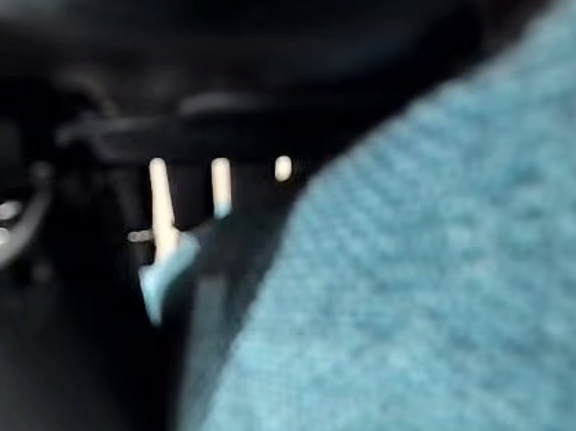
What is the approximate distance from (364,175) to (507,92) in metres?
0.017

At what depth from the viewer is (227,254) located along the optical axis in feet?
0.222

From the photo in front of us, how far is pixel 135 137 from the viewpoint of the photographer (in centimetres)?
6.2

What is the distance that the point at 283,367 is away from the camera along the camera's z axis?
5.8 cm

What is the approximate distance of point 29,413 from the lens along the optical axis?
6.1 centimetres

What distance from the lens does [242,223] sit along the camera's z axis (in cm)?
6.9

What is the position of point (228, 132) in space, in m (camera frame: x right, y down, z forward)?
(-0.009, -0.012, 0.062)

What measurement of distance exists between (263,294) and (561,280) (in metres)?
0.035

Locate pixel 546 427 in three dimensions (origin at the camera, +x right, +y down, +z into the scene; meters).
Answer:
(0.026, 0.021, 0.043)

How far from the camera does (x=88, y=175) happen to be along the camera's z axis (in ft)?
0.205

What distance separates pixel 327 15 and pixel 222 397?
56 millimetres

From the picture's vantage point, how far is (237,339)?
0.063m

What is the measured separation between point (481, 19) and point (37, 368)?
77mm

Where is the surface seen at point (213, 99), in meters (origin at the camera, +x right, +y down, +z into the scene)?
(-0.010, -0.016, 0.057)

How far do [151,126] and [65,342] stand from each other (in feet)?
0.119

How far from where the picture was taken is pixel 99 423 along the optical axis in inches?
2.68

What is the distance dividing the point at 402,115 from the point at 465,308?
25mm

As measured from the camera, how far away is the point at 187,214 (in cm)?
13.2
